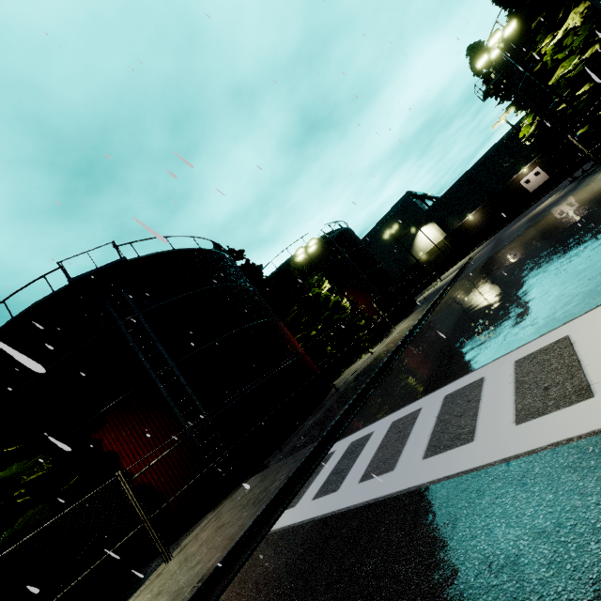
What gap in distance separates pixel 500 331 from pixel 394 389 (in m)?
3.35

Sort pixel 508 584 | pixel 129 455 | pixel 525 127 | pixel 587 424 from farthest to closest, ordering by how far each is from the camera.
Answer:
1. pixel 525 127
2. pixel 129 455
3. pixel 587 424
4. pixel 508 584

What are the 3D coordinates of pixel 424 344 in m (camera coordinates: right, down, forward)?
(4.85, 1.70, 11.72)

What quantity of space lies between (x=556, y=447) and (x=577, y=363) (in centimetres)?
149

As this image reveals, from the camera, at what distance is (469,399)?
499cm

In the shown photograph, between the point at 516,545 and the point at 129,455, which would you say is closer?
the point at 516,545

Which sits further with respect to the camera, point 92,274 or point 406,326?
point 406,326

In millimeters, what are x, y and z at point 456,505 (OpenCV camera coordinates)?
(1617, 2122, 3107)

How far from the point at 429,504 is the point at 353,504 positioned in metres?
1.62

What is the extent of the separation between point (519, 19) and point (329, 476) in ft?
88.2

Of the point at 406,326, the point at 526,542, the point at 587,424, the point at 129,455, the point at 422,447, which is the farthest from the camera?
the point at 406,326

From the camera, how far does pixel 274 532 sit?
19.3ft

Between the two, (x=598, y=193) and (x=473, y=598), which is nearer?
(x=473, y=598)

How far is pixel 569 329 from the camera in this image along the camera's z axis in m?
4.67

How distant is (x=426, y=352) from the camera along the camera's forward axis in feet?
33.5

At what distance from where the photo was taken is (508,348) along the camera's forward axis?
566 cm

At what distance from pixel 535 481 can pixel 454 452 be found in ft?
4.37

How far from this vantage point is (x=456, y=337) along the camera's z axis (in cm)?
912

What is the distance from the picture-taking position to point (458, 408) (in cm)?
496

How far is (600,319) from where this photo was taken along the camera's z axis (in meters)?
4.28

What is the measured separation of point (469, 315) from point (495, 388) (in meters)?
6.72

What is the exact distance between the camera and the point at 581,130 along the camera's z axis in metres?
18.5

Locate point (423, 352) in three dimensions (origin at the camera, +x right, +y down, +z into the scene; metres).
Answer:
(4.32, 1.83, 10.52)
